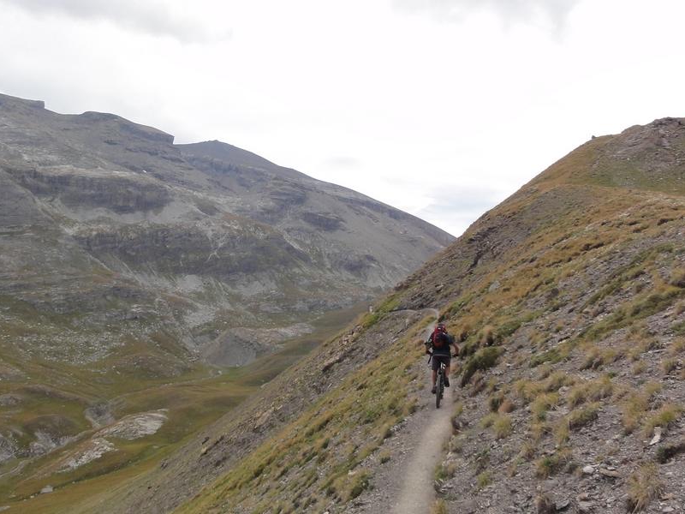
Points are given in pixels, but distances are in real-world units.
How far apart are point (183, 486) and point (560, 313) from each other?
37368mm

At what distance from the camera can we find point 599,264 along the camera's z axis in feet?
87.0

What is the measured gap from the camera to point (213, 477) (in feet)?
132

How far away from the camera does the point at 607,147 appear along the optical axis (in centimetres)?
6861

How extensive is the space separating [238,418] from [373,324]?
782 inches

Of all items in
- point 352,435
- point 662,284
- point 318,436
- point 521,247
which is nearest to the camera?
point 662,284

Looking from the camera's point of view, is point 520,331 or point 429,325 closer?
point 520,331

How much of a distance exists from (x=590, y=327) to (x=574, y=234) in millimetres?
20889

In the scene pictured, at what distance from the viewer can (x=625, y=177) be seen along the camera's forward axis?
187ft

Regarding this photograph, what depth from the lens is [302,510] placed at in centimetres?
1824

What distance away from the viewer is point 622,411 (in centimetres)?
1248

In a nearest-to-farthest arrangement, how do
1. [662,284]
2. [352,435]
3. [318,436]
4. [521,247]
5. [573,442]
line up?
[573,442], [662,284], [352,435], [318,436], [521,247]

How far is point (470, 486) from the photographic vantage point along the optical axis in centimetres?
1343

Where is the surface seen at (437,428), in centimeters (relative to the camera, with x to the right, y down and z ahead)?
(373, 675, 1886)

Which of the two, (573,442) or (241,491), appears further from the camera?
(241,491)

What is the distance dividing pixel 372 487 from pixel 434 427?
403 centimetres

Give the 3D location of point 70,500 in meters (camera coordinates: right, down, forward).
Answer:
(-42.40, 38.03, 71.67)

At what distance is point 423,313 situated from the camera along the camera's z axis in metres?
46.1

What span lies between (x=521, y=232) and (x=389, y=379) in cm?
2788

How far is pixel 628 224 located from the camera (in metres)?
33.1

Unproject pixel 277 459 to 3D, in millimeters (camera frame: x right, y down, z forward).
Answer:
(-3968, 12396, 28803)

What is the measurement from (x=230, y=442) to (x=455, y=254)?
3263 cm

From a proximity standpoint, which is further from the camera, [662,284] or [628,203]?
[628,203]
